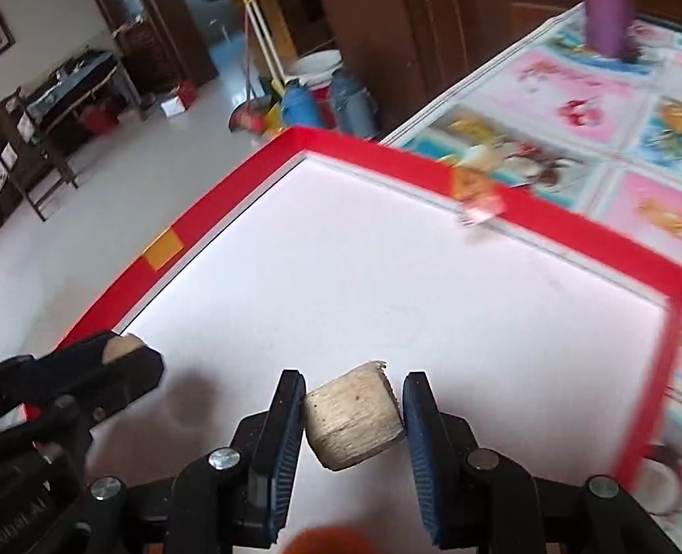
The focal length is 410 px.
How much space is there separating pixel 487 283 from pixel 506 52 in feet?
0.961

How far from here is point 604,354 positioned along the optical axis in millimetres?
148

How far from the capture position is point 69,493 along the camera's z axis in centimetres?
7.5

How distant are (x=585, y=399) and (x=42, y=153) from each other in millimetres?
4005

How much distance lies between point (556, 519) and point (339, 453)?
0.061 meters

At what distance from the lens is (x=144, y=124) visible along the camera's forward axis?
117.39 inches

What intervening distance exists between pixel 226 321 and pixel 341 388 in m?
0.117

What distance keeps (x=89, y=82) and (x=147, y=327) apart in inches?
139.00

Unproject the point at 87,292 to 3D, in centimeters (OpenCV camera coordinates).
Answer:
(-120.9, 7.3, 166.2)

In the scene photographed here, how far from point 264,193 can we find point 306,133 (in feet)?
0.165

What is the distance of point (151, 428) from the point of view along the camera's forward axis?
18.0cm

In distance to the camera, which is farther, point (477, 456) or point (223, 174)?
point (223, 174)

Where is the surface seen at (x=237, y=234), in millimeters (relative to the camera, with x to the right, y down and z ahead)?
(-66, -27, 253)

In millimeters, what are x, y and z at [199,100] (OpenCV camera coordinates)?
(-1142, -1412, 2892)

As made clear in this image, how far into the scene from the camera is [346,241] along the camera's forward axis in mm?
225

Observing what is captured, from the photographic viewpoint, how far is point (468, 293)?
18.6cm

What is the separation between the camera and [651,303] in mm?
152

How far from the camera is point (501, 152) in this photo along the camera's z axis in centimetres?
25.6

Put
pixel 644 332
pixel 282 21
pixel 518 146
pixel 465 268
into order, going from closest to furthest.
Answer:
pixel 644 332 → pixel 465 268 → pixel 518 146 → pixel 282 21

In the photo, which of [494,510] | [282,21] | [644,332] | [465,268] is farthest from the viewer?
[282,21]

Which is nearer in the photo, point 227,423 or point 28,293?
point 227,423

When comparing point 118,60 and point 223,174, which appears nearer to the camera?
point 223,174

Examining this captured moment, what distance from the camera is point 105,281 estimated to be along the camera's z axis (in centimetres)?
166.2
